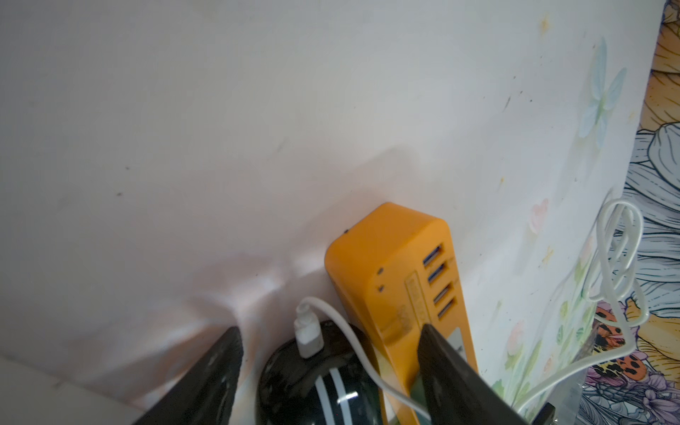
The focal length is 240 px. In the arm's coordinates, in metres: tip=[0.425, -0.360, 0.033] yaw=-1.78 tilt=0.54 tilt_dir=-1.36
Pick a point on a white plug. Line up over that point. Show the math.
White plug: at (309, 333)
Where the gripper would land: (325, 329)
Offset right in the image ~ -0.007 m
Offset up in the image ~ 0.001 m
Image right, in the arm's axes = (cos(yaw), sin(yaw)) = (cos(-1.78), sin(-1.78)) = (-0.208, -0.978)
Image up, in the arm's axes = (-sin(yaw), cos(yaw)) = (0.978, -0.208)
Move = offset right * image right + offset up * image up = -0.007 * (-0.208, -0.978) + 0.001 * (0.978, -0.208) = (0.002, 0.007) m
Goal = tip + move = (0.425, -0.360) + (0.002, 0.007) = (0.427, -0.353) m
Distance to move = sqrt(0.002**2 + 0.007**2) = 0.007 m
Lined up before the move (within 0.02 m)? 0.007 < 0.02, so yes
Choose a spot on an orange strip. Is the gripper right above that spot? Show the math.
Orange strip: at (390, 264)
Where the gripper would land: (325, 329)
Offset right in the image ~ 0.023 m
Offset up in the image ~ 0.028 m
Image right, in the arm's axes = (cos(yaw), sin(yaw)) = (cos(-1.78), sin(-1.78)) = (-0.208, -0.978)
Image up, in the arm's axes = (-sin(yaw), cos(yaw)) = (0.978, -0.208)
Move = offset right * image right + offset up * image up = 0.023 * (-0.208, -0.978) + 0.028 * (0.978, -0.208) = (0.023, -0.028) m
Goal = tip + move = (0.425, -0.360) + (0.023, -0.028) = (0.448, -0.388) m
Distance to move = sqrt(0.023**2 + (-0.028)**2) = 0.036 m
Lined up (within 0.02 m)? 0.036 >= 0.02, so no
